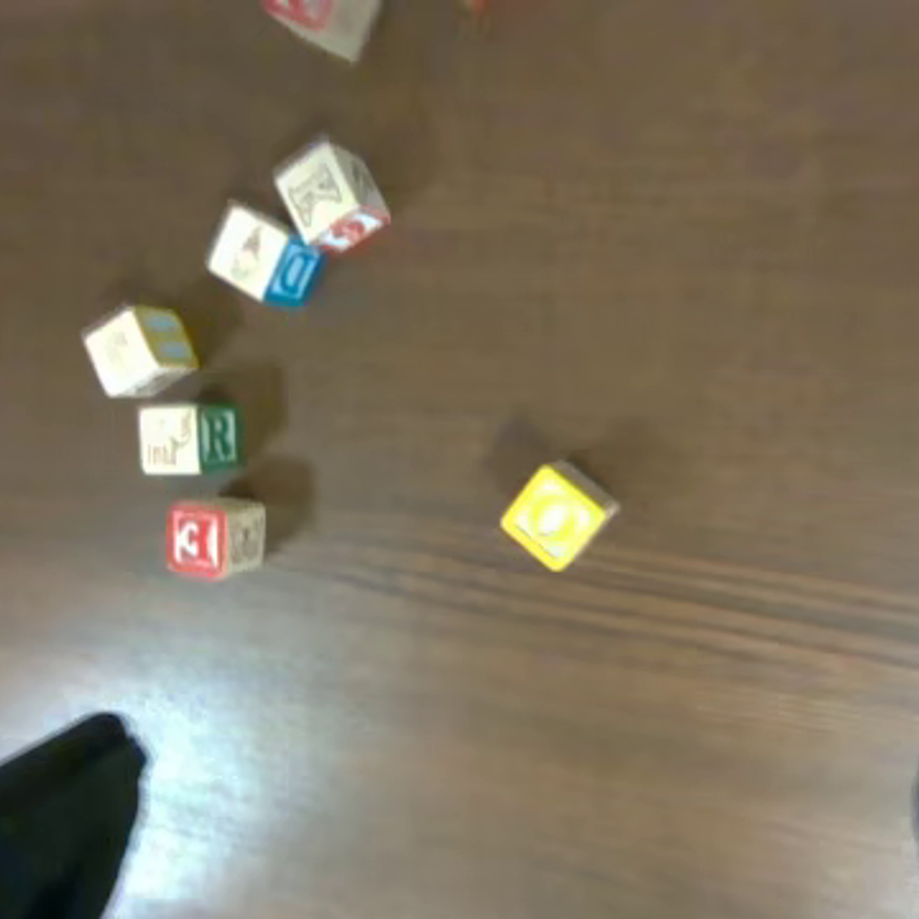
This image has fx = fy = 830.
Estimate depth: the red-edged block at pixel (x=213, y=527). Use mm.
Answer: 359 millimeters.
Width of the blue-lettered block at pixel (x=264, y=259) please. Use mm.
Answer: 42 millimeters.
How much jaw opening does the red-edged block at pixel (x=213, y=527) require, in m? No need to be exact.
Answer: 0.04 meters.
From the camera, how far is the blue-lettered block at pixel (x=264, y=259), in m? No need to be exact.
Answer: 0.34 meters.
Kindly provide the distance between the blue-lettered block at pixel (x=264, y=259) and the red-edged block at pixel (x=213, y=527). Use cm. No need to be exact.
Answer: 12 centimeters.
